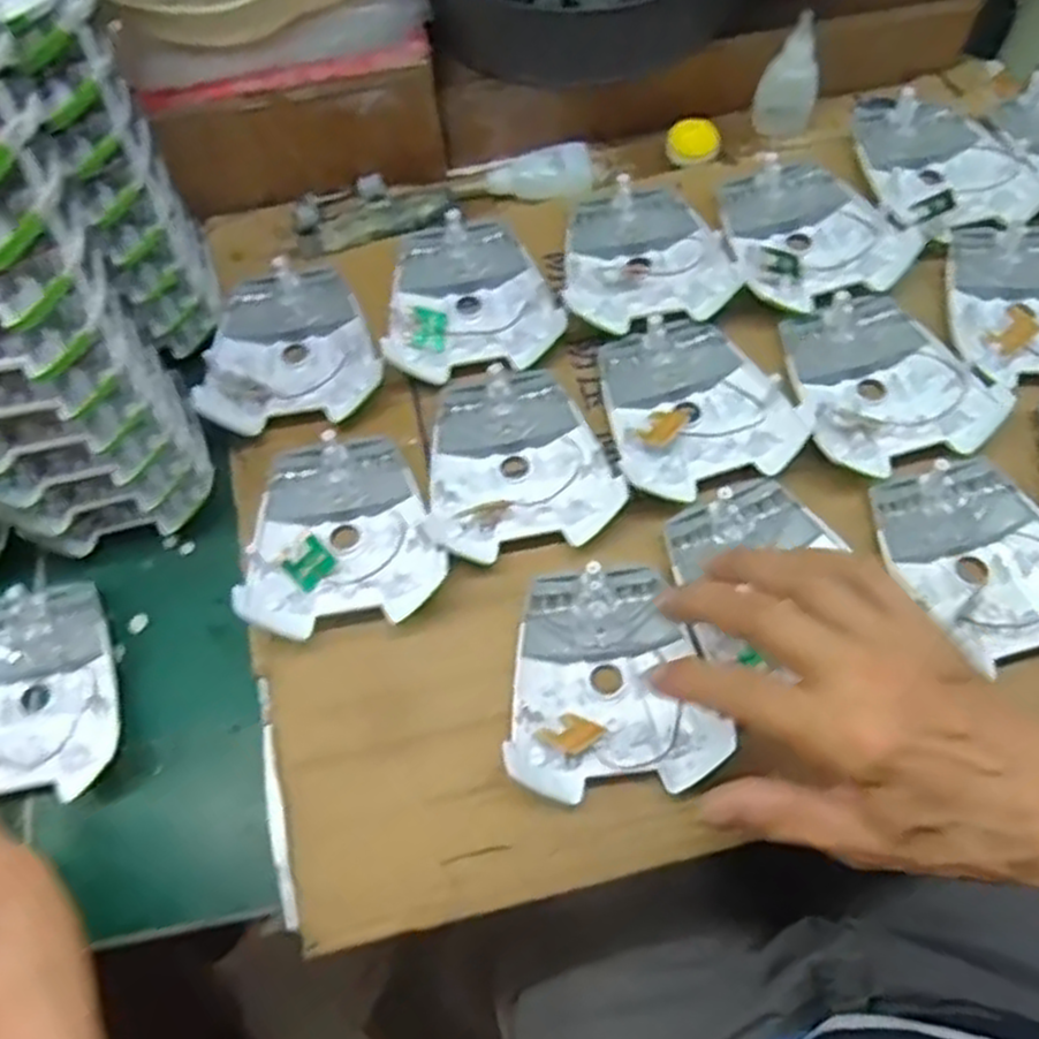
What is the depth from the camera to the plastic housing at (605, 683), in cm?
42.4
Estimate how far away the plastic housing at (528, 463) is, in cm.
47.1
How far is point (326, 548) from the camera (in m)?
0.45
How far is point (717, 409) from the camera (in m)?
0.47
